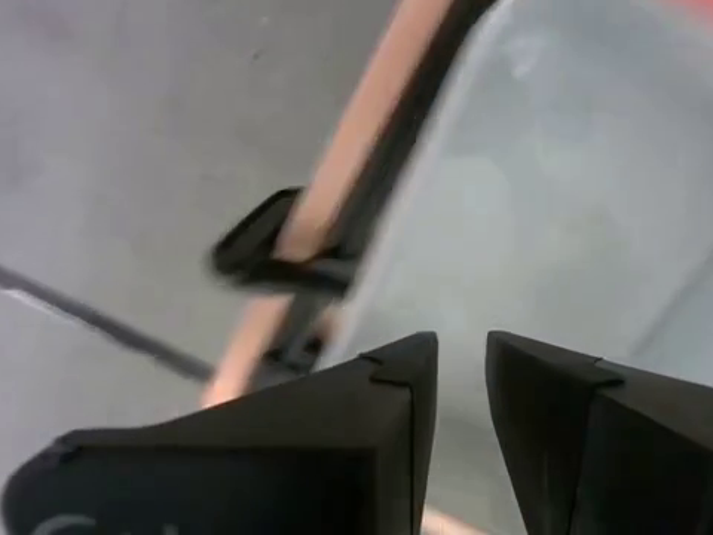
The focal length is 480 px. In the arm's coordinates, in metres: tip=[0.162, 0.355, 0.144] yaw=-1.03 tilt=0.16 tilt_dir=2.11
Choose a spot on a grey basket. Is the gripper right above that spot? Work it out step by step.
Grey basket: pixel (593, 193)
Spot straight below the gripper: (488, 209)
Offset right in the picture ≈ 0.050 m
Offset up in the picture ≈ 0.010 m
Picture right, in the arm's axes = (cos(yaw), sin(yaw)) = (cos(-1.03), sin(-1.03)) = (0.515, -0.857)
Picture up, in the arm's axes = (-sin(yaw), cos(yaw)) = (0.857, 0.515)
Move = offset right × picture right + offset up × picture up = 0.050 × (0.515, -0.857) + 0.010 × (0.857, 0.515) = (0.034, -0.038) m
Goal = tip + move = (0.162, 0.355) + (0.034, -0.038) = (0.196, 0.317) m
Length of the move = √(0.034² + (-0.038)²) = 0.051 m
Lined up (within 0.02 m)? 0.051 ≥ 0.02, so no
